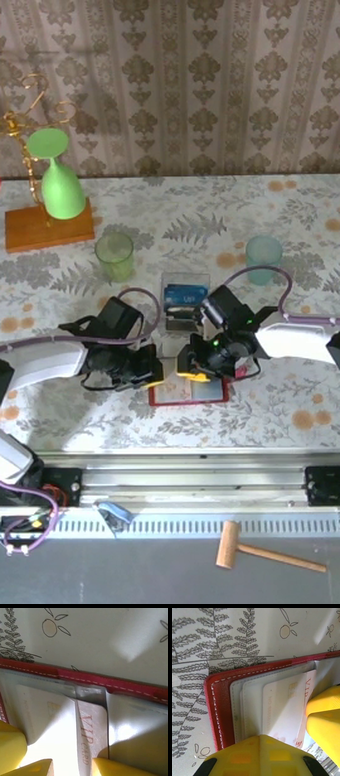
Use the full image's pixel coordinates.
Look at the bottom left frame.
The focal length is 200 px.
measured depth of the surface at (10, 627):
10 cm
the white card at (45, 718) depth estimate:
10 cm
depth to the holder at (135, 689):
7 cm
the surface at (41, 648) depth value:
9 cm
